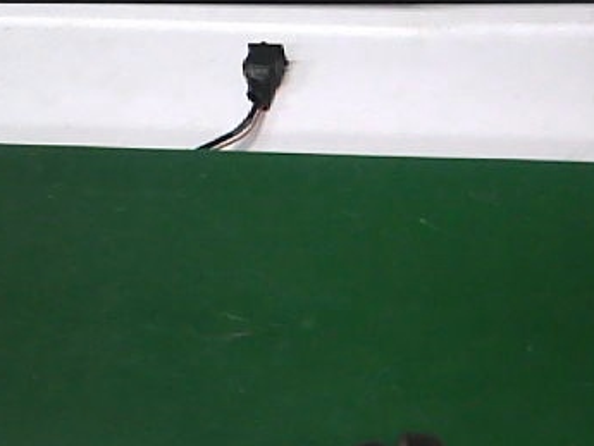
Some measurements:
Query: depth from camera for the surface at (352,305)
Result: Maybe 31.7 centimetres.
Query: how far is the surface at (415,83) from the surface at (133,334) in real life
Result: About 22.5 centimetres.
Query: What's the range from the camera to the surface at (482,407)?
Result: Estimated at 28.1 centimetres.
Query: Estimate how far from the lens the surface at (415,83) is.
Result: It's roughly 47.3 centimetres from the lens.
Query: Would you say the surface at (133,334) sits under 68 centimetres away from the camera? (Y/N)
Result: Y
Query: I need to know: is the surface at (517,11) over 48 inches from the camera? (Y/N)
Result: N
